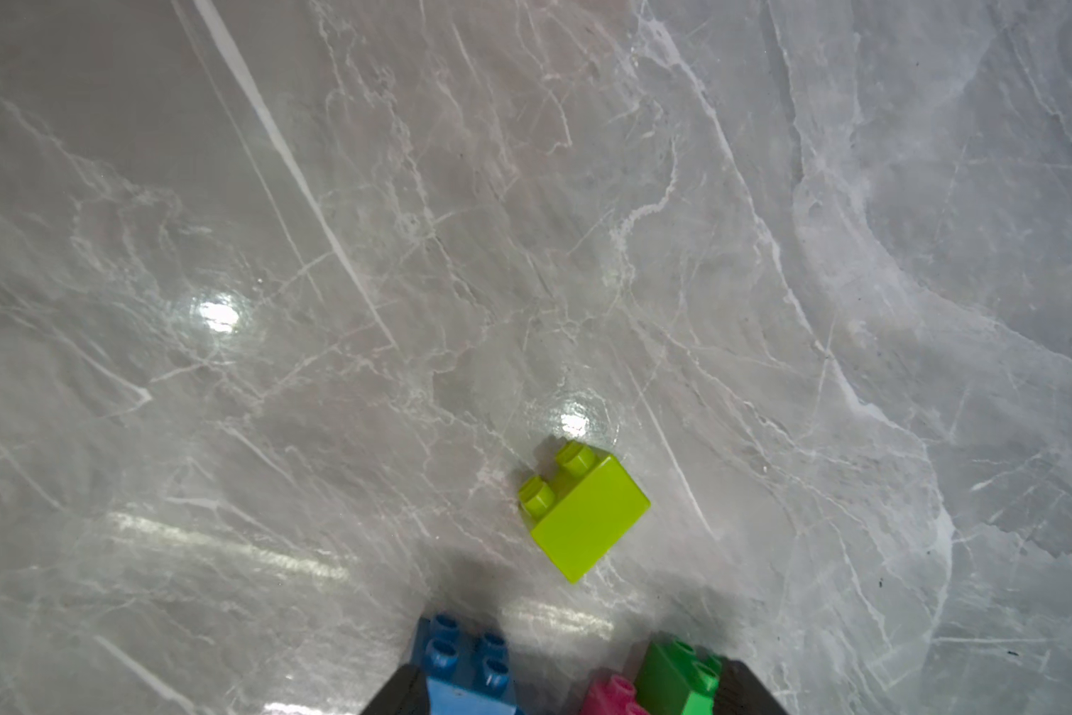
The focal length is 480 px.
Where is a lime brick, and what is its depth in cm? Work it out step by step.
Pixel: (585, 513)
Edge pixels: (537, 545), (621, 463)
Size in pixels = sqrt((621 - 537)^2 + (545 - 463)^2) = 117 px
Real size ≈ 3.2 cm
Distance = focal length * real size / size in pixels = 480 * 3.2 / 117 = 13.1 cm
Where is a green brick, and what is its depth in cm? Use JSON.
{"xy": [683, 701], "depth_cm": 14.7}
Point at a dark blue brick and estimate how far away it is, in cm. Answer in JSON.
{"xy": [470, 663], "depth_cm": 14.3}
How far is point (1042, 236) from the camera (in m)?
0.209
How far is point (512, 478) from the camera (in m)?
0.162
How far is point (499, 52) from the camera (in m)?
0.156
